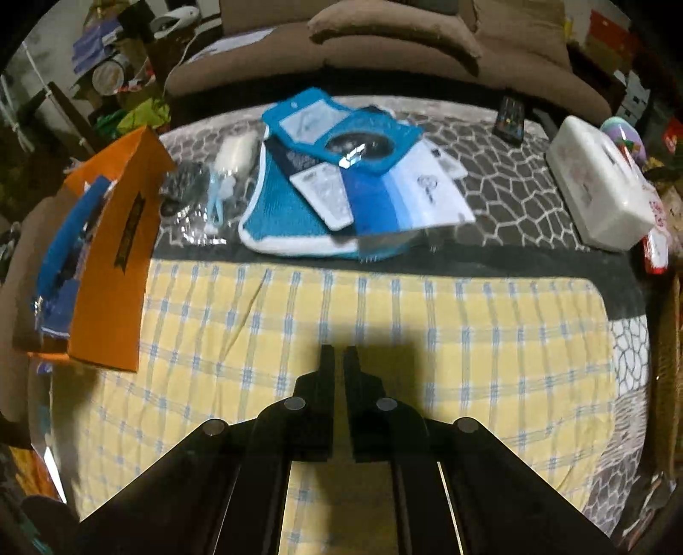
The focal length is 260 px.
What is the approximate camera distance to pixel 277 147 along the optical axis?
0.842ft

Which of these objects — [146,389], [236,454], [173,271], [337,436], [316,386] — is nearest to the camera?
[236,454]

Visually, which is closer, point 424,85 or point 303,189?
point 303,189

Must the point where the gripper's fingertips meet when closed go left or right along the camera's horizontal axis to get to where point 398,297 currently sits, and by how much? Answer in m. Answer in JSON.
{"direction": "right", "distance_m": 0.051}

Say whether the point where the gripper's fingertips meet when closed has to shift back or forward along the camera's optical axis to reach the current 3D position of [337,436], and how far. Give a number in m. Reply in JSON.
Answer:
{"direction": "forward", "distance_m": 0.046}

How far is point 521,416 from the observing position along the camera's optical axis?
16.0 centimetres

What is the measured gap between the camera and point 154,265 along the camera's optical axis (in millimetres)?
251

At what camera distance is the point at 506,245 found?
0.738ft

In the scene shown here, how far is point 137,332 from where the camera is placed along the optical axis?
219 millimetres

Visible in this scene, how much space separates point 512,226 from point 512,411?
0.188 m

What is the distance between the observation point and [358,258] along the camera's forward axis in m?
0.228

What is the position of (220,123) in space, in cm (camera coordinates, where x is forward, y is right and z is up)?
(35.4, -19.4, 27.1)

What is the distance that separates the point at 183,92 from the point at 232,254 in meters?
0.906

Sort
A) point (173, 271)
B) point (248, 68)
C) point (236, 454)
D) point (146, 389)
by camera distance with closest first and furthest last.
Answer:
point (236, 454), point (146, 389), point (173, 271), point (248, 68)

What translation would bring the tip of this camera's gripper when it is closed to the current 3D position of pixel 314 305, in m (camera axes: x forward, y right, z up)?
(0.088, -0.018, 0.018)

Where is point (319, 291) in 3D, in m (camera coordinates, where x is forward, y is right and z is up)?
(0.221, -0.013, -0.007)

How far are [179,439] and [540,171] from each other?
53.4cm

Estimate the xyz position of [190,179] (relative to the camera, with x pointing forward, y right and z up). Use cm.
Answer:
(26.5, -17.4, 12.5)

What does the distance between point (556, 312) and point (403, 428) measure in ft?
0.768

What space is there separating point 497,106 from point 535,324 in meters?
0.875

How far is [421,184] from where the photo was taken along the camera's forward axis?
0.669ft

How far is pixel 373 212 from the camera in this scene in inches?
7.66

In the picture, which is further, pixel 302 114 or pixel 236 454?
pixel 302 114

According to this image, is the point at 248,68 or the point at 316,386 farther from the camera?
the point at 248,68

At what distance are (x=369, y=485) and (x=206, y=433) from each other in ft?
0.527

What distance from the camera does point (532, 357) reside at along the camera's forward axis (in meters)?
0.178

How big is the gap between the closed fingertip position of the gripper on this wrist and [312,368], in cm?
7.7
